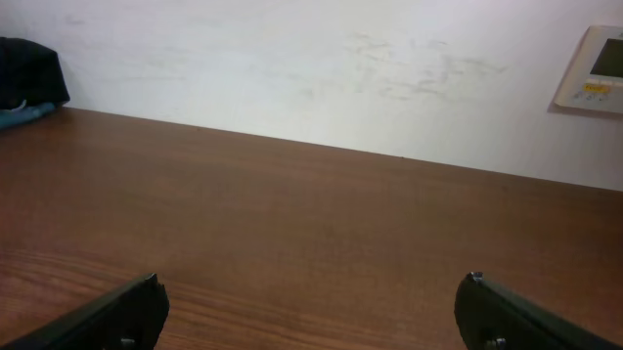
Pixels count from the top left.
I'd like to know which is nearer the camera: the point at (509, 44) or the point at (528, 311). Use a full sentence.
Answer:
Between the point at (509, 44) and the point at (528, 311), the one more in the foreground is the point at (528, 311).
